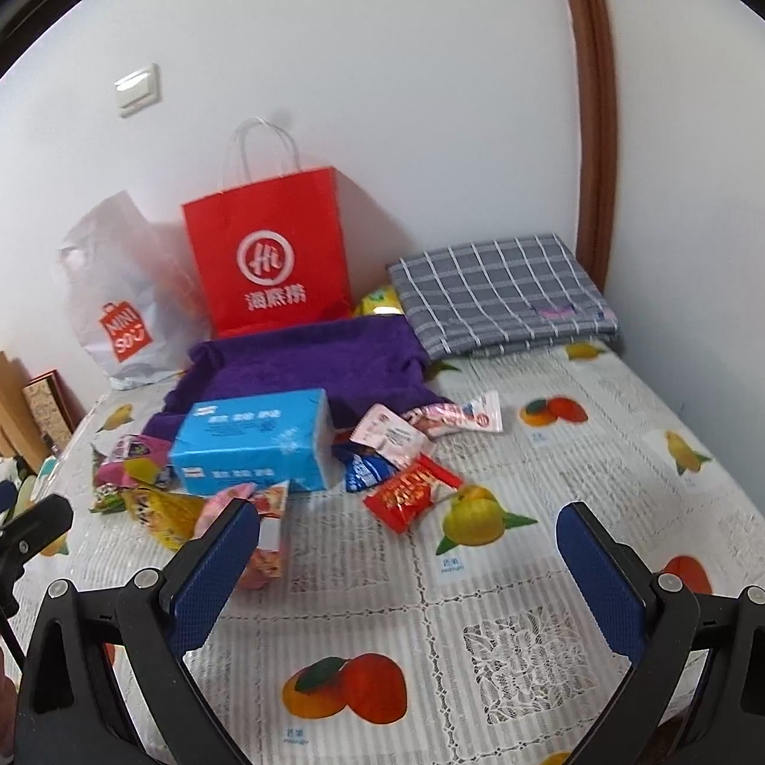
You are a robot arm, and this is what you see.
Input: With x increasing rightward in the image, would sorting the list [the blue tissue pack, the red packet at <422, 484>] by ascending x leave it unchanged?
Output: Yes
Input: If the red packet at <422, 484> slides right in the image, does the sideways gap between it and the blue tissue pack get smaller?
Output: No
